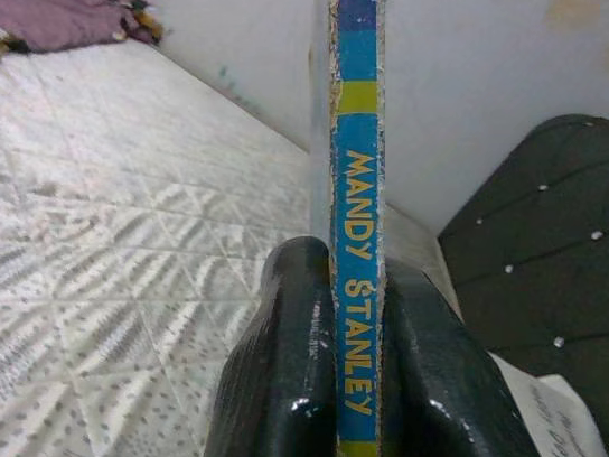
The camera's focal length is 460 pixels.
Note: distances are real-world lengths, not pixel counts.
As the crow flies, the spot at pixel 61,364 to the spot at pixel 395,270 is 48.3 cm.
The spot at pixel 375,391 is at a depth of 6.4 cm.
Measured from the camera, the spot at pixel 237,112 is 134.6 cm away.
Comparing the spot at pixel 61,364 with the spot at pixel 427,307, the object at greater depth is the spot at pixel 61,364.
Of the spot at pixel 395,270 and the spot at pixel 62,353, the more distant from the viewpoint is the spot at pixel 62,353.
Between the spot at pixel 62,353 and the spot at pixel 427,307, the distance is 50.0 cm.
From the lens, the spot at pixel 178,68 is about 134.3 cm away.
